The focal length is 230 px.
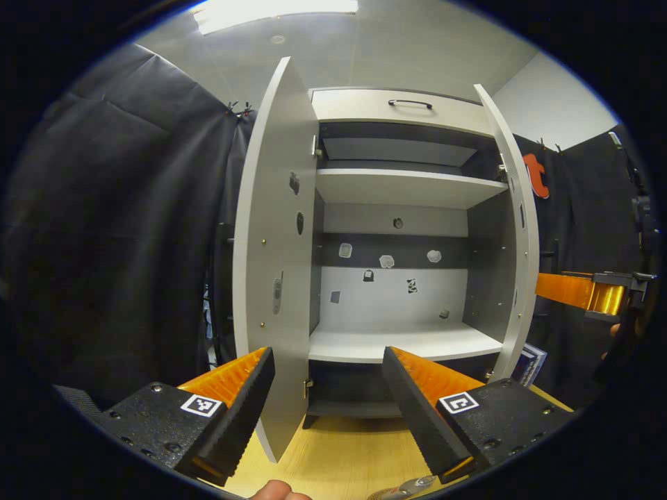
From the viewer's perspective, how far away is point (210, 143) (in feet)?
2.225

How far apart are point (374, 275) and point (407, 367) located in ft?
1.835

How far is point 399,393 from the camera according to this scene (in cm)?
9.7

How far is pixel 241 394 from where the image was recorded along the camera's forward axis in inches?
3.15

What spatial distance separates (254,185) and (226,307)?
74.6cm

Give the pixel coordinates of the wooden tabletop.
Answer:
[335, 458]

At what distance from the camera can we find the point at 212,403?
2.38 inches

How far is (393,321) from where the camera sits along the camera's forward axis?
25.13 inches

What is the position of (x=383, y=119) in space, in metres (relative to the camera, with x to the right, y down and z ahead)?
(0.117, -0.343, 0.421)

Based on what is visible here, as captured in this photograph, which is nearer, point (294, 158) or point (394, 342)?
point (294, 158)

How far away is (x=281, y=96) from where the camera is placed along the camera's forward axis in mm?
205

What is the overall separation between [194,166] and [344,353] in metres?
0.790

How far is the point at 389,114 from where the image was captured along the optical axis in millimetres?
418

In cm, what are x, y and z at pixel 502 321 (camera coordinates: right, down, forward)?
(39.1, 18.4, 37.5)

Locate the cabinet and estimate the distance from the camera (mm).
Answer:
(404, 111), 413 mm

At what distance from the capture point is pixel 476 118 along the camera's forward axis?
0.389 meters

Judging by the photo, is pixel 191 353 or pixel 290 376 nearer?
pixel 290 376

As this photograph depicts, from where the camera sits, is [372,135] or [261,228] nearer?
[261,228]

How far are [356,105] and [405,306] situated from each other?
652 millimetres
